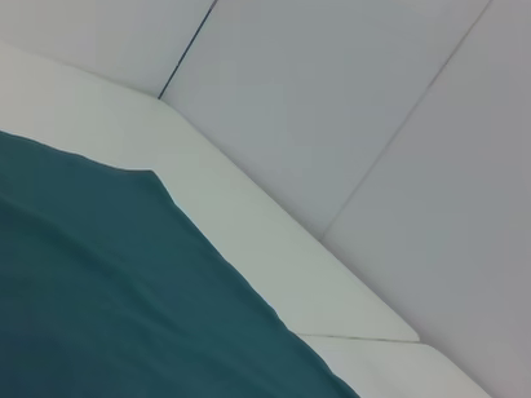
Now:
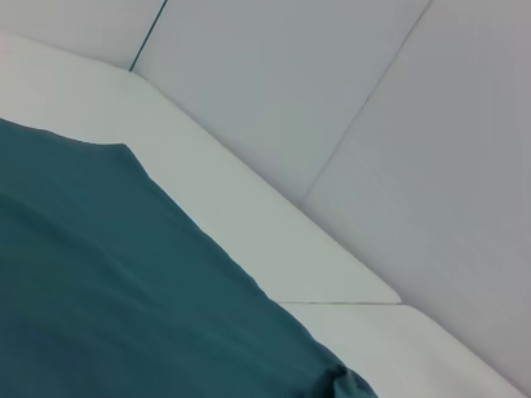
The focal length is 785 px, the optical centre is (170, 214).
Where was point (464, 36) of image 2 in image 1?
[492, 81]
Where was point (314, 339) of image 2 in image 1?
[333, 373]
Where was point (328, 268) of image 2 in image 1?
[348, 302]
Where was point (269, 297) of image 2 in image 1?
[290, 330]
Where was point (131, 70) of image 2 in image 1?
[159, 98]
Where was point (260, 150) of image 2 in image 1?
[284, 182]
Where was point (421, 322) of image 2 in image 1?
[439, 361]
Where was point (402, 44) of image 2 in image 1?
[430, 85]
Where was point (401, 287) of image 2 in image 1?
[419, 325]
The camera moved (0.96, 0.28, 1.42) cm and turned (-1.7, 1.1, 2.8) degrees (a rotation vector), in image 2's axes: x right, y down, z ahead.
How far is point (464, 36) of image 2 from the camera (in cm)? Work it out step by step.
In image 1: (492, 81)
Lens distortion: small
Without the rotation = (492, 81) rotated by (1.7, -1.1, -2.8) degrees = (469, 43)
Parallax in y = 43 - 36 = 7 px, too small to triangulate
Depth ≈ 91.6 cm
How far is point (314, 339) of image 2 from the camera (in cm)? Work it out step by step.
In image 1: (333, 373)
Lens distortion: small
Without the rotation = (333, 373) rotated by (1.7, -1.1, -2.8) degrees = (323, 341)
Parallax in x = 323 - 314 = 9 px, too small to triangulate
Depth ≈ 67.1 cm
